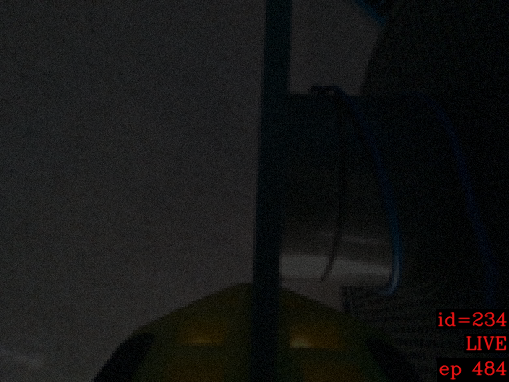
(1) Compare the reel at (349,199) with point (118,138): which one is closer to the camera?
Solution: the reel at (349,199)
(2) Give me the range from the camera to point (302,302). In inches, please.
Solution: 3.1 inches
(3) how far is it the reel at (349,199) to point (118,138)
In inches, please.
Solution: 9.7 inches
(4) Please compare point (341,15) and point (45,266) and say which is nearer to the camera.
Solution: point (45,266)
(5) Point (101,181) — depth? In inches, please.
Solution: 11.3 inches
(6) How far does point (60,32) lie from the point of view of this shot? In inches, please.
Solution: 10.9 inches
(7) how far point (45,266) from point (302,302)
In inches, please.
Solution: 11.1 inches
